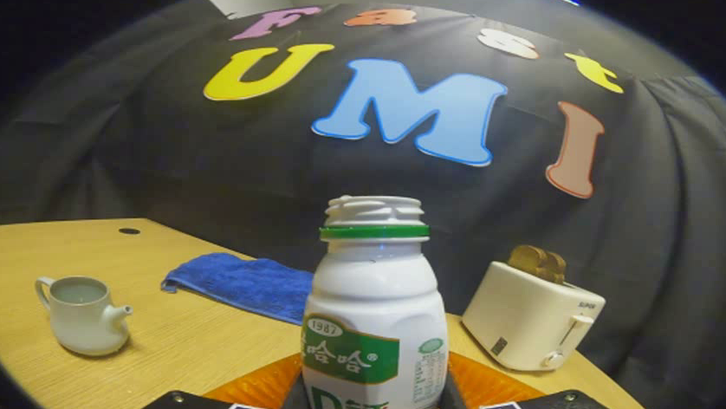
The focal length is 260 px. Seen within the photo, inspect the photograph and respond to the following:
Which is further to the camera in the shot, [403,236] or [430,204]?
[430,204]

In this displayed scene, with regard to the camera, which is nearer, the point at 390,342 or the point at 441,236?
the point at 390,342

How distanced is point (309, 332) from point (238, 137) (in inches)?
22.72

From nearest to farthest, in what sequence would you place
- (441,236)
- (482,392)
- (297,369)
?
1. (482,392)
2. (297,369)
3. (441,236)

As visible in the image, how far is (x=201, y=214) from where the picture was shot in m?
0.538

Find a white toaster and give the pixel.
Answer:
[534, 314]

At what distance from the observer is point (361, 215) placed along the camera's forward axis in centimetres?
9.2

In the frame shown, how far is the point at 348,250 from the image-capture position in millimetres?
89

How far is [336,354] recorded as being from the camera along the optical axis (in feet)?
0.245

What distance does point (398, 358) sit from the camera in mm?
73

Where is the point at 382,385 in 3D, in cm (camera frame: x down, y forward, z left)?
(6.9, 7.0, -0.7)

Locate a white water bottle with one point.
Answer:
(372,333)

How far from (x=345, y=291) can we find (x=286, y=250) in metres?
0.460

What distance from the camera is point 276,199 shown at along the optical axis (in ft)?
1.705

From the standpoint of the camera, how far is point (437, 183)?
499 millimetres

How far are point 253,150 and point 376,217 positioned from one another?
52.3 cm

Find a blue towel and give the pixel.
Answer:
(243,282)

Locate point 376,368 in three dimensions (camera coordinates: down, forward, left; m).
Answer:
(0.061, 0.071, -0.005)

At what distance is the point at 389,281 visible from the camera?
0.271 ft

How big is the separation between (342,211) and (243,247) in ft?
1.653

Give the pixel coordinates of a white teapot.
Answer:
[81,314]
